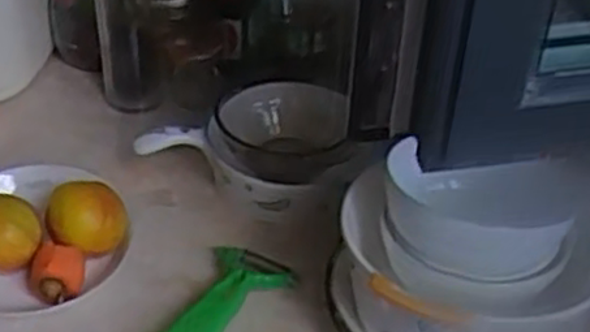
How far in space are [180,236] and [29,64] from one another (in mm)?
268

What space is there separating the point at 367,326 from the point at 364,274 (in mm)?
49

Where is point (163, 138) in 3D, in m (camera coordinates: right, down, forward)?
(-0.117, -0.025, 0.761)

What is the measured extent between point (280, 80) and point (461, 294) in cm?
30.4

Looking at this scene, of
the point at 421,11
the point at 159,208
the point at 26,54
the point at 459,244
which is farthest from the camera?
the point at 26,54

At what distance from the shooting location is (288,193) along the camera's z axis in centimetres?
73.3

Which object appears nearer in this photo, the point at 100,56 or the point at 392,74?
the point at 392,74

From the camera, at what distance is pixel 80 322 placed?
680mm

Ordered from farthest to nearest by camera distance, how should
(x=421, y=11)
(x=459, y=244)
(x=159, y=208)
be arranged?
1. (x=159, y=208)
2. (x=459, y=244)
3. (x=421, y=11)

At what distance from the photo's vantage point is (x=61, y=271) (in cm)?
66.3

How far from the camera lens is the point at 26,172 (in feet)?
2.476

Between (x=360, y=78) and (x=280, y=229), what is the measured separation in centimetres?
27.2

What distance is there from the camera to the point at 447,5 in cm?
46.6

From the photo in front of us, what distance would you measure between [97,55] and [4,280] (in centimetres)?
33.0

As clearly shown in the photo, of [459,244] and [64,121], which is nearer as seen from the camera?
[459,244]

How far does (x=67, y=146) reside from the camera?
2.742 ft

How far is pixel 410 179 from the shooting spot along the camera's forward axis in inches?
25.05

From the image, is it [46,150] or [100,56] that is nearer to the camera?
[46,150]

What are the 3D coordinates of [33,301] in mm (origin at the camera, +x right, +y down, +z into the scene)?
(-208, 109, 664)

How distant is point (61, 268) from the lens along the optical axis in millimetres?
663

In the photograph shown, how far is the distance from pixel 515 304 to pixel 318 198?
202mm

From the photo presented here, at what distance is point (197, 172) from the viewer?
0.809 metres

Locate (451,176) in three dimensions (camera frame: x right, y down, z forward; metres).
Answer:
(0.108, 0.007, 0.636)
